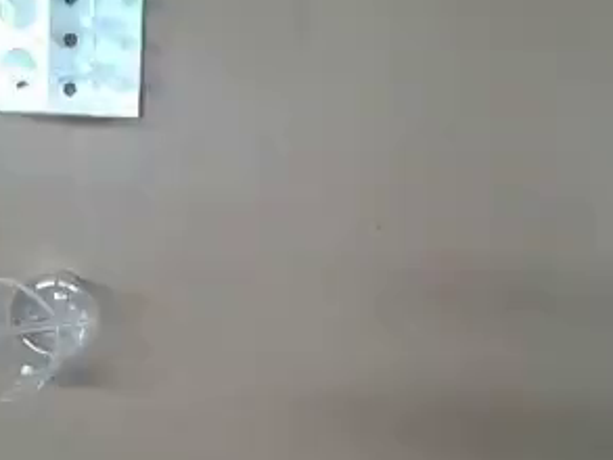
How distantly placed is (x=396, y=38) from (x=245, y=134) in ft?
0.396

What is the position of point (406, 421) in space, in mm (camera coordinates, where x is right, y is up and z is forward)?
(72, -139, 577)

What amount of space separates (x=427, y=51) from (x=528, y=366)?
0.230 metres

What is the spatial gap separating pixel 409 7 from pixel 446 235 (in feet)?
0.510

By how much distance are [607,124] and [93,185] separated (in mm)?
358

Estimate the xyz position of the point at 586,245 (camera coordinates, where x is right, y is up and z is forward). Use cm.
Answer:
(19.4, -1.2, 56.9)

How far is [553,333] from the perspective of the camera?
571 millimetres

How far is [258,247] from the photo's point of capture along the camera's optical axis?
577mm

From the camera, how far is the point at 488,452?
0.576 meters

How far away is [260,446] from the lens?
1.910ft

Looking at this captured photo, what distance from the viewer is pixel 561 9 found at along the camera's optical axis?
0.564m

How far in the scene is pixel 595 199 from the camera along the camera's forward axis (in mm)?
567

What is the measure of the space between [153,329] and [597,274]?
1.036 ft

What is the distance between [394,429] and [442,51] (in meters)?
0.266

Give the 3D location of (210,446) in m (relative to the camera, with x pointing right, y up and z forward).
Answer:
(-0.071, -0.160, 0.583)

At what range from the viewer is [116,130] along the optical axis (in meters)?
0.578

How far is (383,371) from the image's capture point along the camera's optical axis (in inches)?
22.70

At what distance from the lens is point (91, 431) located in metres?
0.587
